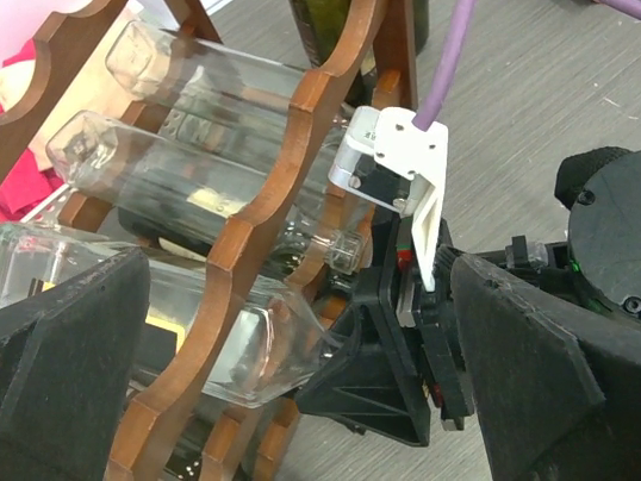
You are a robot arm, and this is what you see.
- the wine bottle at 319,4 L/R: right
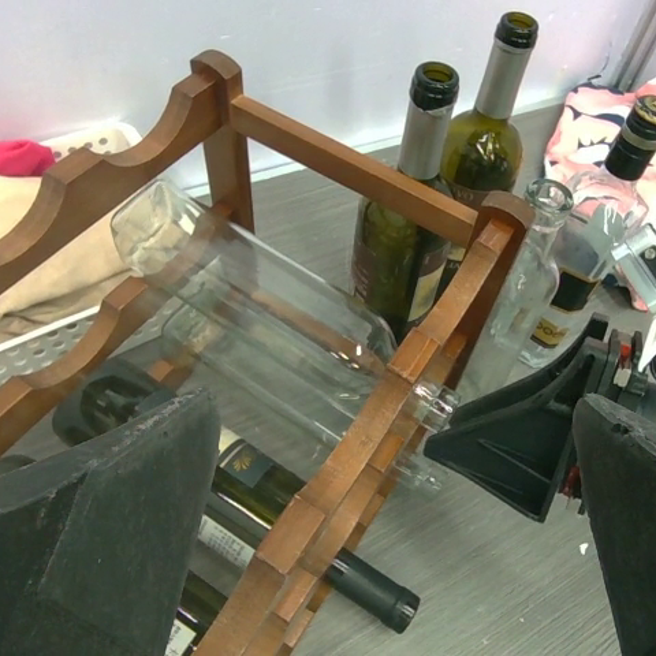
- the rack at 213,116 L/R: left
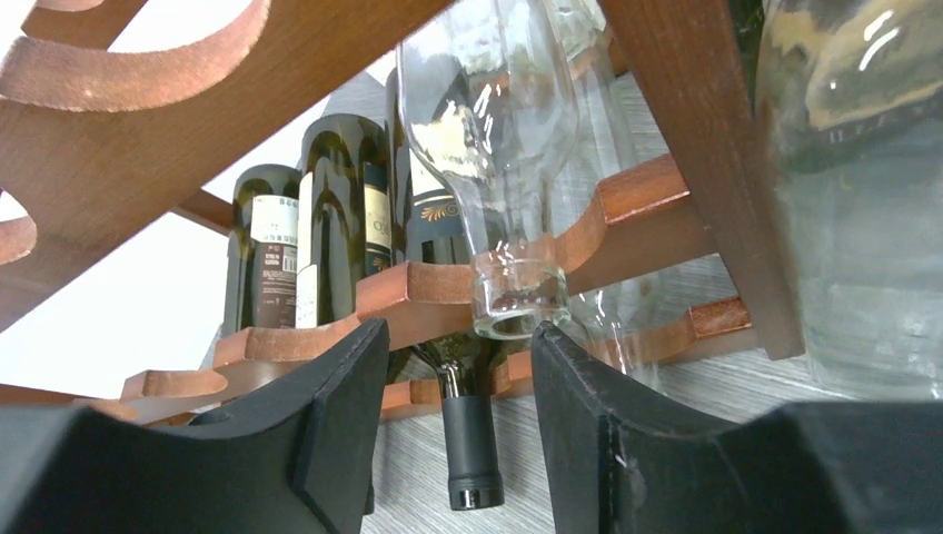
- the bottle at 264,234 L/R: left
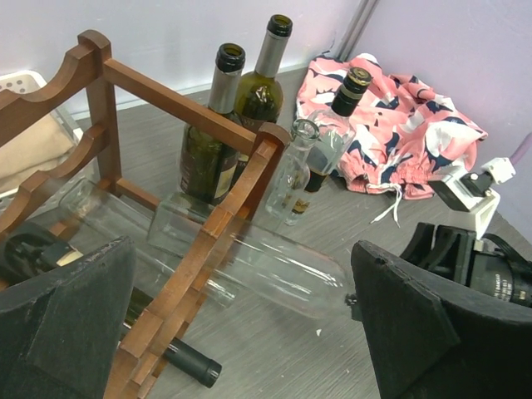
- the rack at 91,71 L/R: left
